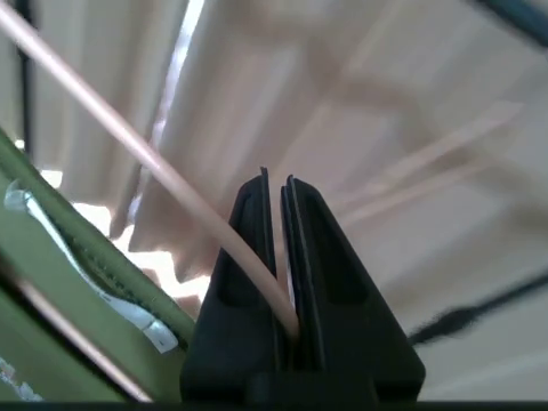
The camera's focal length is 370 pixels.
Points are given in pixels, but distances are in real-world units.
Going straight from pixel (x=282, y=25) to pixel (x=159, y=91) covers 0.291 metres.
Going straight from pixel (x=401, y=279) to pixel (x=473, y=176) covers 0.294 metres.
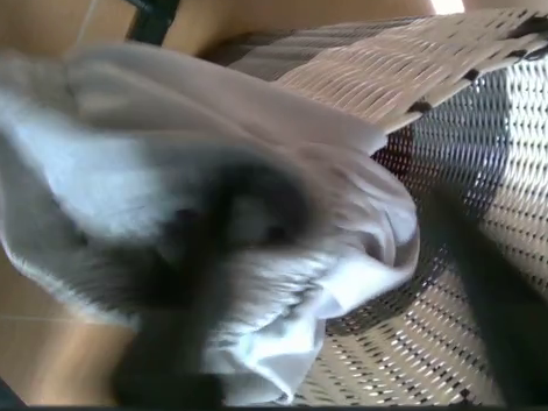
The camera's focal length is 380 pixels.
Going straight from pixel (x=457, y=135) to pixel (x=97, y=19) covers 0.527 metres.
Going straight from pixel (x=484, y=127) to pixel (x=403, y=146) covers 0.147 metres.
